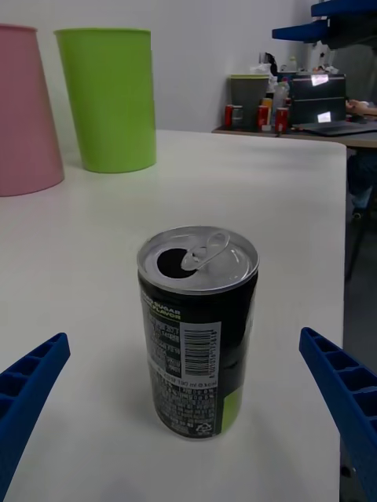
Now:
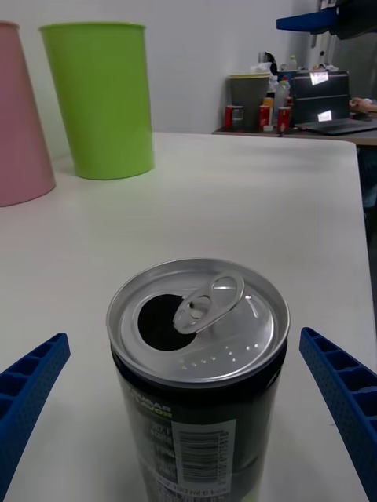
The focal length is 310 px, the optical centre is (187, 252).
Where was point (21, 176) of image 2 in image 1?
[35, 167]
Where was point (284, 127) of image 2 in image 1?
[282, 127]
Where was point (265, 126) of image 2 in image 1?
[263, 126]
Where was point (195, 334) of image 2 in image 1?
[196, 270]
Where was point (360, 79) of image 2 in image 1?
[360, 81]
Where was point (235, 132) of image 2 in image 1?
[234, 131]
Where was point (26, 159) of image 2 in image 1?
[40, 152]
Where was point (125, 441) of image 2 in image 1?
[137, 375]
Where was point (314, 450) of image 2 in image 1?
[284, 382]
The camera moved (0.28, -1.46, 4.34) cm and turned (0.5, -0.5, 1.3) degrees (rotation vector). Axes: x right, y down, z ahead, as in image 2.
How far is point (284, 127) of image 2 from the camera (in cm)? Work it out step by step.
Match in image 1: (282, 127)
Lens distortion: small
Without the rotation = (282, 127) rotated by (-0.5, 0.5, -1.3) degrees = (282, 128)
Shift in x = 282 - 284 = -2 px, too small to triangulate
Estimated depth ≈ 148.3 cm
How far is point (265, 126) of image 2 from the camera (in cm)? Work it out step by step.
Match in image 1: (263, 126)
Lens distortion: small
Without the rotation = (263, 126) rotated by (-0.5, 0.5, -1.3) degrees = (263, 127)
Shift in x = 263 - 265 = -2 px, too small to triangulate
Estimated depth ≈ 154.2 cm
